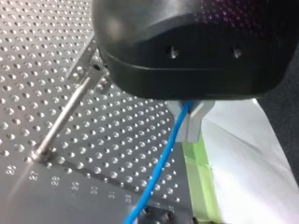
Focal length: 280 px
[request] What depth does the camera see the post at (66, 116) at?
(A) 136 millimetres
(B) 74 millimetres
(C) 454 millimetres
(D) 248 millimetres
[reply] (D) 248 millimetres
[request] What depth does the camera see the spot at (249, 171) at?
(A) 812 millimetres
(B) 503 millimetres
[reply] (B) 503 millimetres
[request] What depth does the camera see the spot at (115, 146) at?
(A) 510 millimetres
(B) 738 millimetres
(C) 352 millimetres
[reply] (C) 352 millimetres
